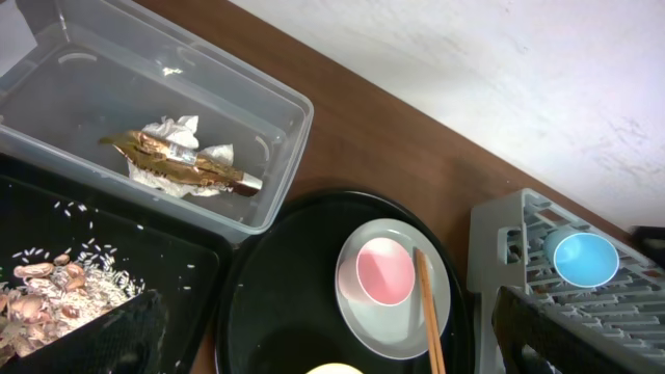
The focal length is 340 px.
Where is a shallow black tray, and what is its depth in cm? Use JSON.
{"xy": [285, 334], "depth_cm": 40.6}
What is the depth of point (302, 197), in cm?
46.7
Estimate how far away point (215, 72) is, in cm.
41.4
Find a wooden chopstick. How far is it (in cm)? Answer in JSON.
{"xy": [432, 348], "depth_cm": 44.4}
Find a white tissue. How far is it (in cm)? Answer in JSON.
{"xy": [174, 131], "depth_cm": 38.1}
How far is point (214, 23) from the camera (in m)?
0.53
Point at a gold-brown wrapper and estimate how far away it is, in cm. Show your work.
Location: (158, 156)
Opposite edges: (173, 181), (186, 148)
Size in the image = sqrt((186 - 173)**2 + (181 - 148)**2) = 35 px
Actual size ~ 3.9 cm
Depth = focal length * actual size / size in the image = 340 * 3.9 / 35 = 37.9 cm
